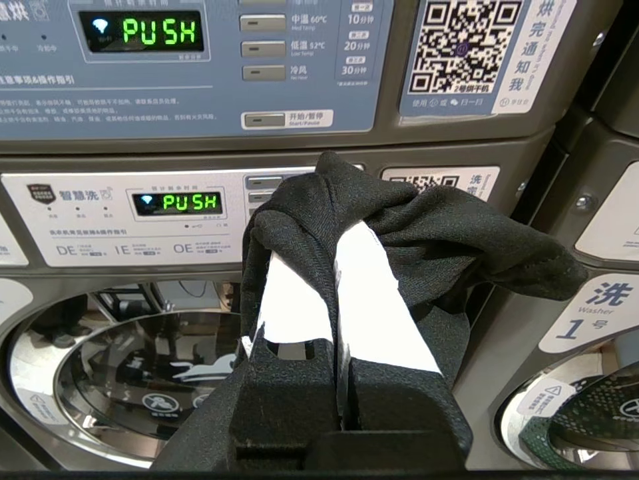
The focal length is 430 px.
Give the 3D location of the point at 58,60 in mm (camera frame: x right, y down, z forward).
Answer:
(-158, -109, 250)

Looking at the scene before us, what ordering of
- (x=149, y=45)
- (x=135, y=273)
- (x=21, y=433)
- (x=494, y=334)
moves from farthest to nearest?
(x=21, y=433)
(x=494, y=334)
(x=135, y=273)
(x=149, y=45)

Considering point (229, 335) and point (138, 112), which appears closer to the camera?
point (138, 112)

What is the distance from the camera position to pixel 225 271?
40.4cm

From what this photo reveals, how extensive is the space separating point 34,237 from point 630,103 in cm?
49.1

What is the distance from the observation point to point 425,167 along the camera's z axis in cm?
35.6

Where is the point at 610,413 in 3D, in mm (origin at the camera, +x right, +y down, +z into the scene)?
(437, 261, 683)

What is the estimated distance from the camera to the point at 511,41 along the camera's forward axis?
292 mm

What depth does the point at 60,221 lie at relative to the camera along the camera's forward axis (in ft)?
1.115

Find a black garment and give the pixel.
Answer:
(444, 234)

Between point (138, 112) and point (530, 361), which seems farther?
point (530, 361)

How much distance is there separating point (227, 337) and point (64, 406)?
274 millimetres

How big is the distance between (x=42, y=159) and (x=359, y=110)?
0.229 metres

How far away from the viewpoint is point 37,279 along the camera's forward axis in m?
0.389

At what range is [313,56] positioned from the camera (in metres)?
0.271

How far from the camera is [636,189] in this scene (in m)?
0.382

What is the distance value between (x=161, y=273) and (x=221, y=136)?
160mm

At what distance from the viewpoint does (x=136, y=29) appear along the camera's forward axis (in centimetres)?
24.4
